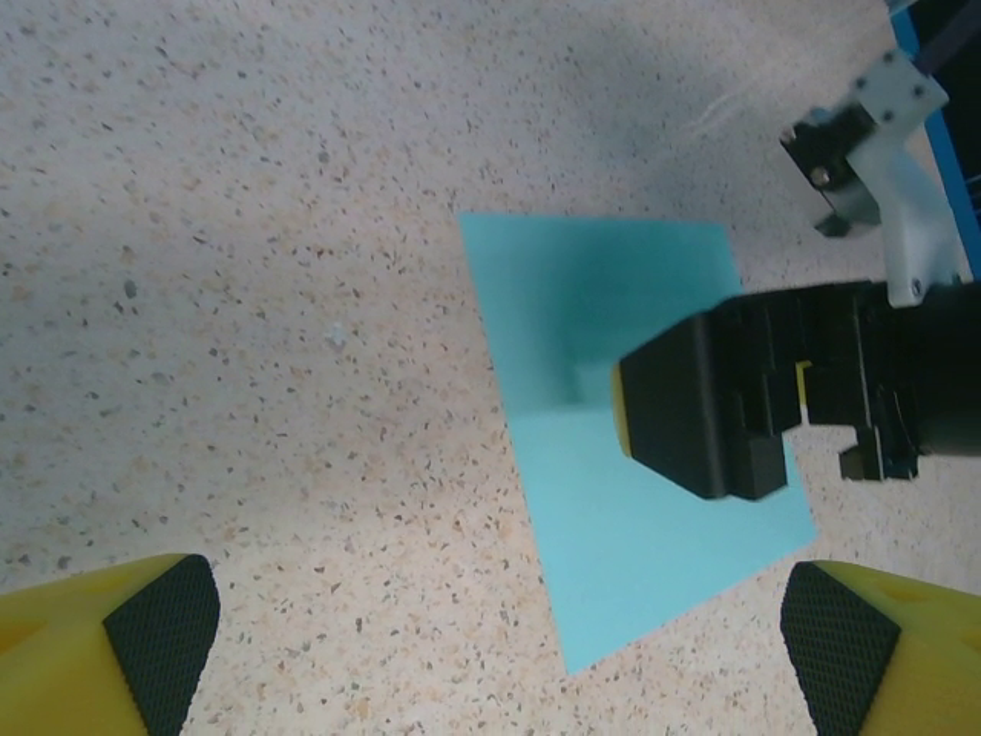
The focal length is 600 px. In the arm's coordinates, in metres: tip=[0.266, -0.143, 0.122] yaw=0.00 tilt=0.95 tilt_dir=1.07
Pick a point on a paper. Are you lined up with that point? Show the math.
Paper: pixel (613, 506)
Where the gripper would land if it went straight down: (295, 575)
Gap right in the image ≈ 0.133 m
Gap up in the image ≈ 0.029 m
Image right, in the arm's axes = (cos(yaw), sin(yaw)) = (cos(0.00), sin(0.00)) = (1.000, 0.000)
Image up, in the arm's axes = (-sin(yaw), cos(yaw)) = (0.000, 1.000)
Move = gap right * image right + gap up * image up = 0.133 * (1.000, 0.000) + 0.029 * (0.000, 1.000) = (0.133, 0.029) m
Goal = tip + move = (0.266, -0.143) + (0.133, 0.029) = (0.399, -0.114) m
Distance to move = sqrt(0.133^2 + 0.029^2) = 0.136 m
Lined up (within 0.02 m)? 0.136 >= 0.02, so no
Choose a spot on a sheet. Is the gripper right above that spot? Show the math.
Sheet: pixel (575, 499)
Where the gripper would land if it went straight down: (295, 575)
Gap right in the image ≈ 0.112 m
Gap up in the image ≈ 0.031 m
Image right, in the arm's axes = (cos(yaw), sin(yaw)) = (cos(0.00), sin(0.00)) = (1.000, 0.000)
Image up, in the arm's axes = (-sin(yaw), cos(yaw)) = (0.000, 1.000)
Move = gap right * image right + gap up * image up = 0.112 * (1.000, 0.000) + 0.031 * (0.000, 1.000) = (0.112, 0.031) m
Goal = tip + move = (0.266, -0.143) + (0.112, 0.031) = (0.378, -0.112) m
Distance to move = sqrt(0.112^2 + 0.031^2) = 0.116 m
Lined up (within 0.02 m)? 0.116 >= 0.02, so no
